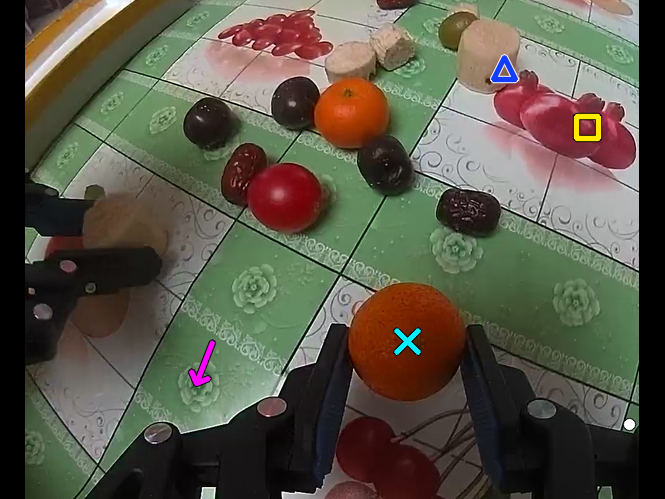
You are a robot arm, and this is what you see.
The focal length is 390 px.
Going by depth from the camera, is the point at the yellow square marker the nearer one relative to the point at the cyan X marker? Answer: No.
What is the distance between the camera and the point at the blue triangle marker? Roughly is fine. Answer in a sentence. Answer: The camera is separated from the point at the blue triangle marker by 17 centimetres.
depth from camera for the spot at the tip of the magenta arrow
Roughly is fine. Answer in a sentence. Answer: The spot at the tip of the magenta arrow sits 15 centimetres from the camera.
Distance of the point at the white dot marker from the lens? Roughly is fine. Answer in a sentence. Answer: Seen from the camera, the point at the white dot marker lies at a depth of 11 centimetres.
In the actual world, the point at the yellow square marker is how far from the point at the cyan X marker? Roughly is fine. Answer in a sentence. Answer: In the real scene, the point at the yellow square marker and the point at the cyan X marker are separated by 17 centimetres, point to point.
